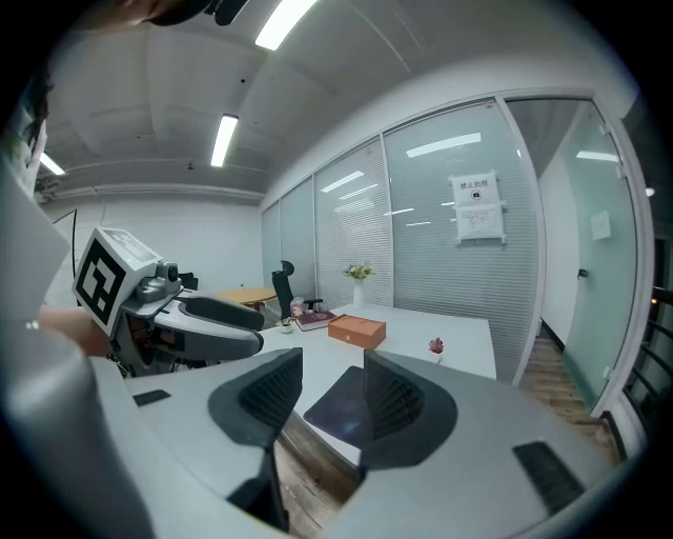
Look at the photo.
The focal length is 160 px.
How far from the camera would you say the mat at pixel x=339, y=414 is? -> In this image, the depth of the mat at pixel x=339, y=414 is roughly 30.7 centimetres.
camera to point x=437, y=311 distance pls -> The distance from the camera to point x=437, y=311 is 108.3 centimetres.
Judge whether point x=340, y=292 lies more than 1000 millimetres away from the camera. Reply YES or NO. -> YES
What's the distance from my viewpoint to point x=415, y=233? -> Seen from the camera, point x=415, y=233 lies at a depth of 117.1 centimetres.
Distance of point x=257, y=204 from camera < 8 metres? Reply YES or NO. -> YES
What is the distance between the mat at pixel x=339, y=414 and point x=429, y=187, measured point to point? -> Measured in 3D, the distance from the mat at pixel x=339, y=414 to point x=429, y=187 is 144.0 centimetres.
